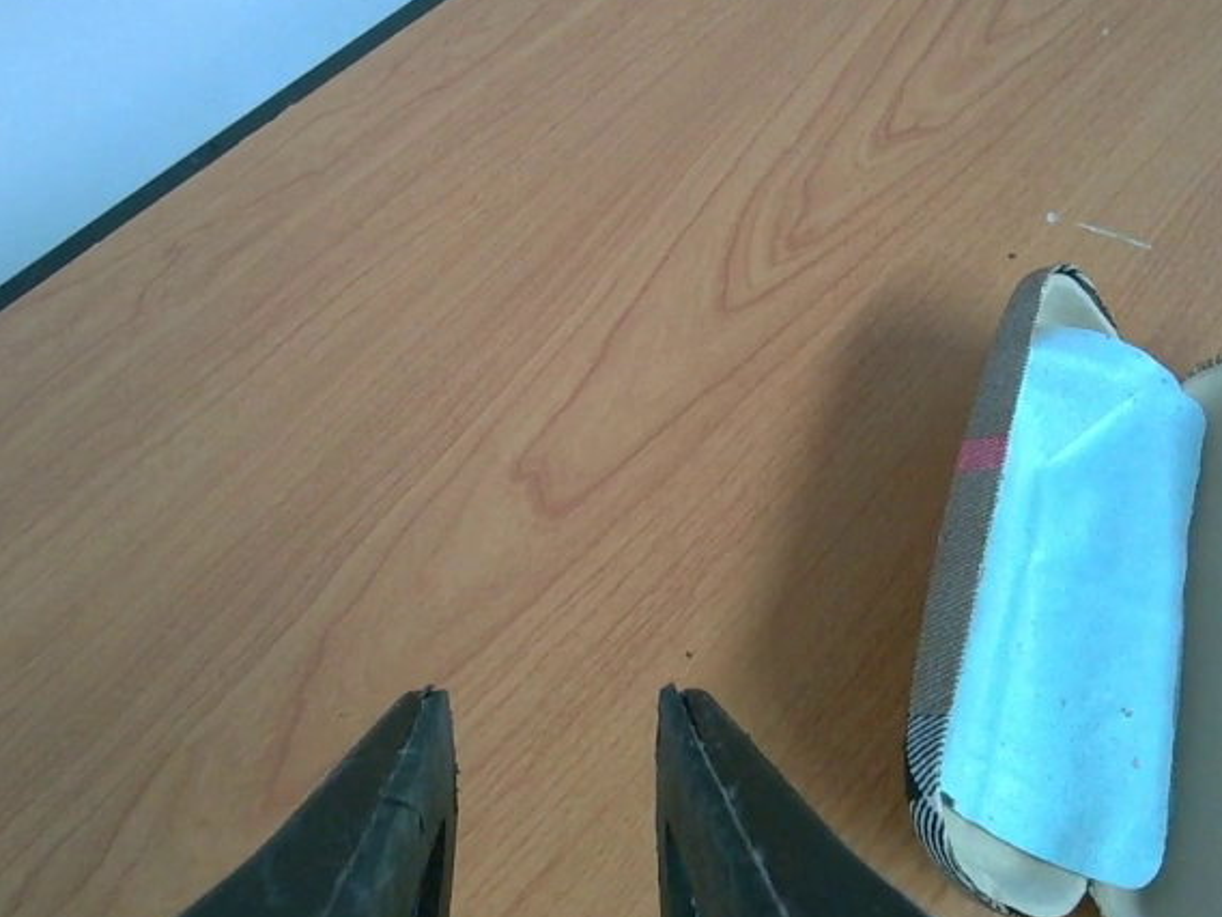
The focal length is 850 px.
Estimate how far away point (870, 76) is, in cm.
32.4
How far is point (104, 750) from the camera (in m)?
0.227
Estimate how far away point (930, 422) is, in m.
0.251
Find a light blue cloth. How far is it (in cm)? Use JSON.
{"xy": [1068, 700], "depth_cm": 19.7}
